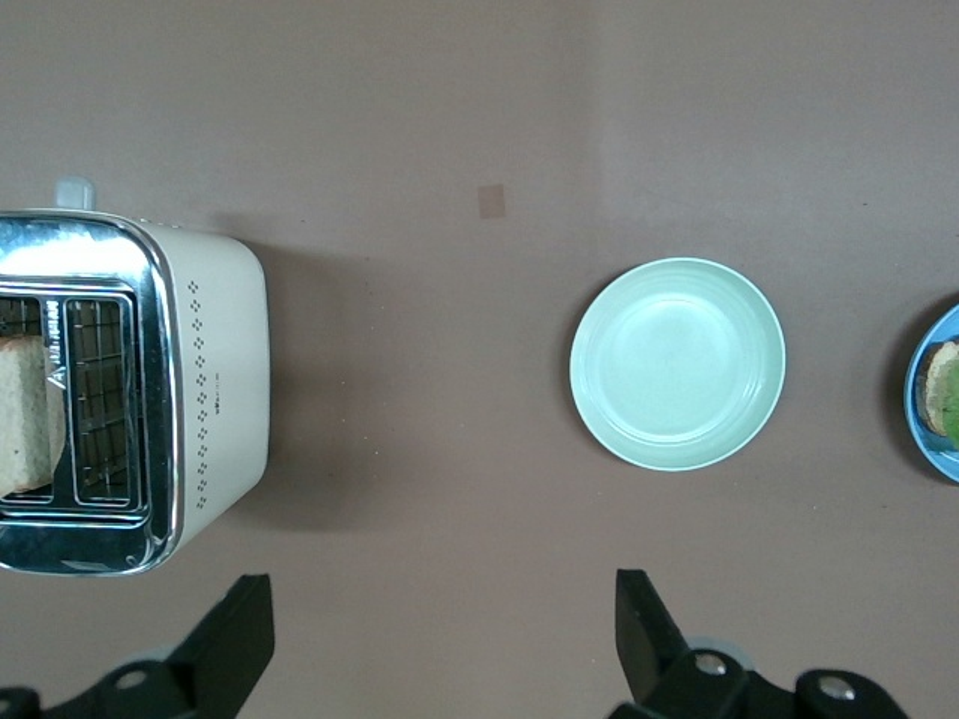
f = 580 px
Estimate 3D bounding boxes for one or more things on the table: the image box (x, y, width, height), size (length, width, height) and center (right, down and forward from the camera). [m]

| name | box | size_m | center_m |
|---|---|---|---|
| mint green plate | [571, 258, 214, 214] | [0.196, 0.194, 0.016] | [0.185, 0.006, 0.547] |

